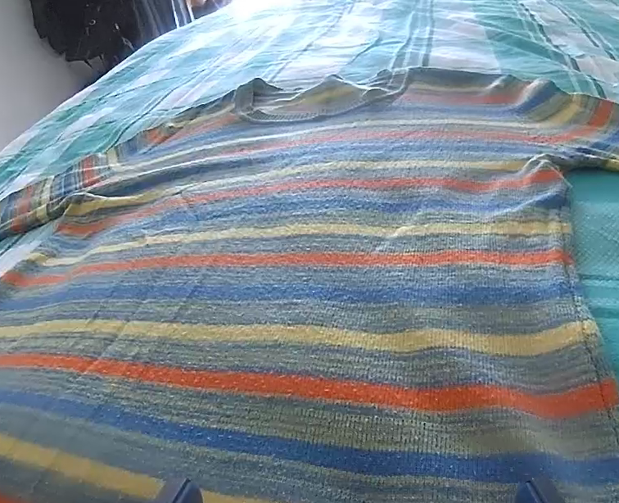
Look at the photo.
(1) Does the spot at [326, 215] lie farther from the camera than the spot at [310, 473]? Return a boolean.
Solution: True
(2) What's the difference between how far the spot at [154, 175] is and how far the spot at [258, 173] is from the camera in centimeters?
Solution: 5.5
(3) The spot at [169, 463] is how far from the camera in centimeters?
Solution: 15.9
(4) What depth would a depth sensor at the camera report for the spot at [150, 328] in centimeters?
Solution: 22.5
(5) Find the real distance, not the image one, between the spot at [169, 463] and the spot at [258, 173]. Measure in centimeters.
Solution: 23.9
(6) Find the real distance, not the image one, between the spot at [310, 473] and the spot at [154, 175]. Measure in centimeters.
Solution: 32.7
